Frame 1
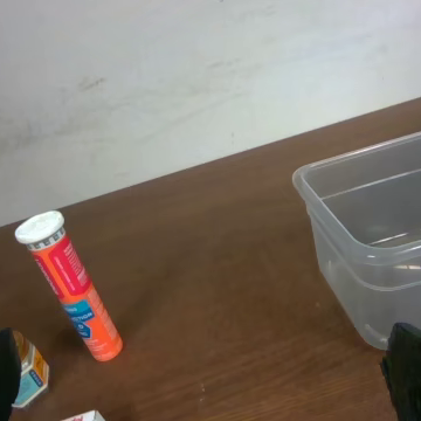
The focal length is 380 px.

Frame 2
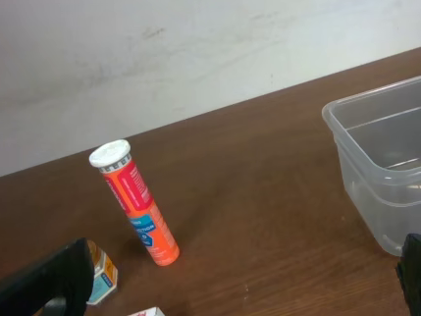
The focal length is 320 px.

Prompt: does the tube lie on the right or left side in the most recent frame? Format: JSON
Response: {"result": "left"}

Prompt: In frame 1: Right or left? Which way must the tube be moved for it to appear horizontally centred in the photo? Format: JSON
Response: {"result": "right"}

